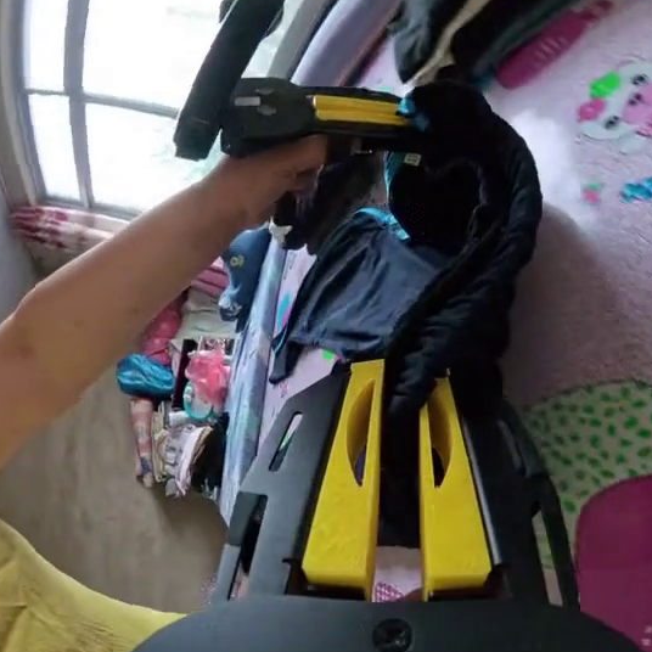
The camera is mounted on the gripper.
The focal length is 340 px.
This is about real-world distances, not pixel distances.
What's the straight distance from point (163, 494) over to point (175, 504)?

0.5 feet

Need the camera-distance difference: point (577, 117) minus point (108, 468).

-8.3 feet

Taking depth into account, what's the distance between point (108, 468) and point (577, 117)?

12.3 feet

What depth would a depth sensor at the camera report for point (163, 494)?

9.4 feet

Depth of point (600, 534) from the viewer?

0.4 feet

